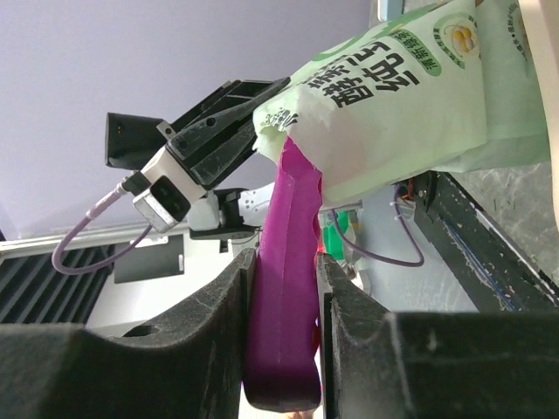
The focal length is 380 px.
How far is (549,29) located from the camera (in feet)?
0.495

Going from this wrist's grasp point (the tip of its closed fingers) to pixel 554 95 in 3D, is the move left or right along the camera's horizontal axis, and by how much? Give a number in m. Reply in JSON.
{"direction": "right", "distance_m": 0.123}

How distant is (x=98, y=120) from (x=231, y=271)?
0.832 metres

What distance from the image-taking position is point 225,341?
8.2 cm

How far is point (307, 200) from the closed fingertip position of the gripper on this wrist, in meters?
0.027

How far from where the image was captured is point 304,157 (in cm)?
19.1

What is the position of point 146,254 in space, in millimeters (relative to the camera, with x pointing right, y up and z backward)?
(-400, -136, -1172)

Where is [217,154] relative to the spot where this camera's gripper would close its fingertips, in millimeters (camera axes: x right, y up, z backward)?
(-62, 70, -213)

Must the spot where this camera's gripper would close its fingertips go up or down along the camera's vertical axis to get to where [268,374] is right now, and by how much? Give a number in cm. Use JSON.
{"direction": "down", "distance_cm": 2.6}

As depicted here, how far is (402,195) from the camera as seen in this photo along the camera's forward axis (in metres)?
0.660

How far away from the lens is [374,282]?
37.72 inches

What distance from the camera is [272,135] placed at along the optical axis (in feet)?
0.682

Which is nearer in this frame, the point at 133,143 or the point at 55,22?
the point at 133,143

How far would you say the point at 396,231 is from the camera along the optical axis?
72.8cm

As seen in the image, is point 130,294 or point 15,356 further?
point 130,294

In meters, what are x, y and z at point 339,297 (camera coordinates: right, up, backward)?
(0.015, -0.021, -0.091)

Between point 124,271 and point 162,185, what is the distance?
0.903 meters

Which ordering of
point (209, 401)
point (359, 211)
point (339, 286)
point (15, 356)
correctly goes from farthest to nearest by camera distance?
point (359, 211), point (339, 286), point (209, 401), point (15, 356)

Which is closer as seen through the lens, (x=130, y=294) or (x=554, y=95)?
(x=554, y=95)

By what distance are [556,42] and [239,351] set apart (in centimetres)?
17.6

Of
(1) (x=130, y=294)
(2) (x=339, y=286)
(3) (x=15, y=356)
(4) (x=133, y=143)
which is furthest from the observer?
(1) (x=130, y=294)

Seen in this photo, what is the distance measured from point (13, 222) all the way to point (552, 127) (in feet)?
3.581

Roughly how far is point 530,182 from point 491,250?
0.348 ft

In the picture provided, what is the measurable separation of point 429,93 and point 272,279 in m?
0.155

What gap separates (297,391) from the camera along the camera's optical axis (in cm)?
10.1

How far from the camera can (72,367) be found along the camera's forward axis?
3.5 centimetres

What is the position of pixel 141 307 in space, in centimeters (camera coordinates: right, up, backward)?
(-122.9, -88.2, -348.4)
